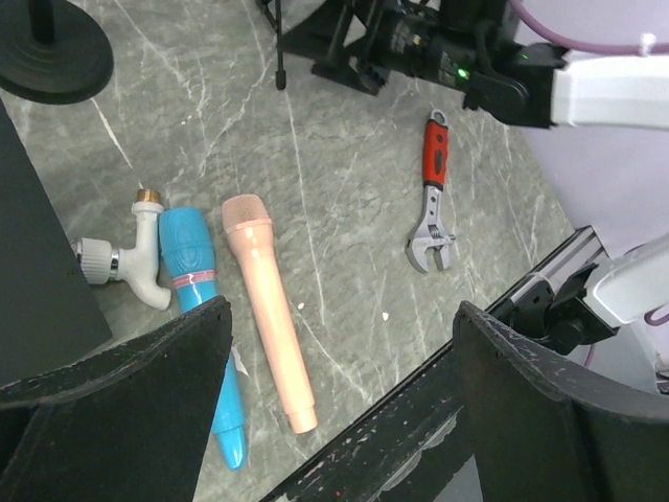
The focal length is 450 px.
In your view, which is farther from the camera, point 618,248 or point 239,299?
point 618,248

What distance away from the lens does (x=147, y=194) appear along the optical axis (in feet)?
1.376

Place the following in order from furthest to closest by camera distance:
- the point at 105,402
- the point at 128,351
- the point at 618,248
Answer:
1. the point at 618,248
2. the point at 128,351
3. the point at 105,402

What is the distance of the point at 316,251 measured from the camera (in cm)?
50.9

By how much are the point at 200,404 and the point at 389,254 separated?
447 millimetres

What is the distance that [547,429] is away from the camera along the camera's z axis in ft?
0.245

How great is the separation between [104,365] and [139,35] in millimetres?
491

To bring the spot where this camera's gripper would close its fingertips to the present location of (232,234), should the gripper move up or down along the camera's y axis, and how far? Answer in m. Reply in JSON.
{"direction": "up", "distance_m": 0.034}

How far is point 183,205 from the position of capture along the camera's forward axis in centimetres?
45.5

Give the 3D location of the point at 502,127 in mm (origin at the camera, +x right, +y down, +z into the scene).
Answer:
(278, -205, 731)

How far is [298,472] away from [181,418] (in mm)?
372

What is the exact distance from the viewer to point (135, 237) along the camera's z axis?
16.72 inches

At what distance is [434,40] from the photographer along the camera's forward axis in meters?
0.421

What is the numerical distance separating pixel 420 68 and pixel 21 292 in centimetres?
37.5

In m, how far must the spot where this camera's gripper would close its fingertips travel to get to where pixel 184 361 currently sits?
0.056

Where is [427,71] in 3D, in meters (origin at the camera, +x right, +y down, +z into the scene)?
(0.091, -0.176, 0.438)

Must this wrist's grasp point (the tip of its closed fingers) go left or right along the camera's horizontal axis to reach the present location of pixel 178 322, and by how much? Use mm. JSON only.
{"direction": "left", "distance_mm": 43}

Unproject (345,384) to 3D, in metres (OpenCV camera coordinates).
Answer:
(0.013, 0.142, 0.481)

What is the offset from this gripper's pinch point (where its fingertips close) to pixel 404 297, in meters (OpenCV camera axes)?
(0.083, 0.038, 0.398)

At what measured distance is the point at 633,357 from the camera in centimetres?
72.8

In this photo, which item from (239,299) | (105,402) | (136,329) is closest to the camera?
(105,402)

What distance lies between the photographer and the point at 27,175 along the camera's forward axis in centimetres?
22.1

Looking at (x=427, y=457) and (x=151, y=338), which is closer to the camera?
(x=151, y=338)

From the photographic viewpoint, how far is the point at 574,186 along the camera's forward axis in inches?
30.16

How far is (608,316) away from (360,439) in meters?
0.298

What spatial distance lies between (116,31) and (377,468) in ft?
1.726

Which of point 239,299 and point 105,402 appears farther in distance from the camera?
point 239,299
